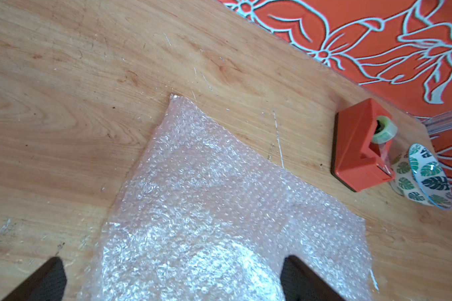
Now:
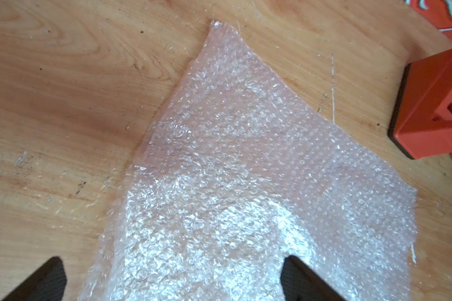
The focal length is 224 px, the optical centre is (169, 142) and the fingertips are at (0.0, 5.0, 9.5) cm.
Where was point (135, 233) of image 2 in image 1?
[112, 288]
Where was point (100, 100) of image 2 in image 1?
[78, 167]
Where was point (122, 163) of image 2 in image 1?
[98, 221]
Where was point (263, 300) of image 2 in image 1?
out of view
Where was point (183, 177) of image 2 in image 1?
[154, 228]
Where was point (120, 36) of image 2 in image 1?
[95, 112]
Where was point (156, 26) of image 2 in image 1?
[126, 102]
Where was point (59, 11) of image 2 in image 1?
[44, 97]
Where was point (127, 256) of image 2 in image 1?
out of view
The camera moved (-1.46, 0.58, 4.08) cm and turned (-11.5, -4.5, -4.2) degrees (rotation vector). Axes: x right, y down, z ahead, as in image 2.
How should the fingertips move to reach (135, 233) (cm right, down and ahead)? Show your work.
Same point in image 1: (112, 288)
Lens distortion: small
Corrected for the turn = (112, 288) rotated by (11.5, 4.5, 4.2) degrees = (127, 226)
Shift in x = 127 − 135 = -8 px, too small to triangulate
Depth ≈ 19.7 cm
Right of the camera ≈ -2.9 cm
Down from the camera ≈ 7.5 cm
From the fingertips = (right, down, depth) − fingertips = (-2.9, 7.5, 19.7) − (0.0, 5.0, 9.5) = (-2.9, 2.5, 10.2) cm
Between the fingers? no
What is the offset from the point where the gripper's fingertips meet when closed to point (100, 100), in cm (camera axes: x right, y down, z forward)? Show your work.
Same point in image 1: (78, 167)
Lens distortion: small, but non-square pixels can throw off triangulation
Depth ≈ 20.4 cm
Right of the camera ≈ -6.3 cm
Down from the camera ≈ -3.6 cm
From the fingertips = (right, down, depth) − fingertips = (-6.3, -3.6, 20.4) − (0.0, 5.0, 9.5) = (-6.3, -8.6, 10.9) cm
Between the fingers? no
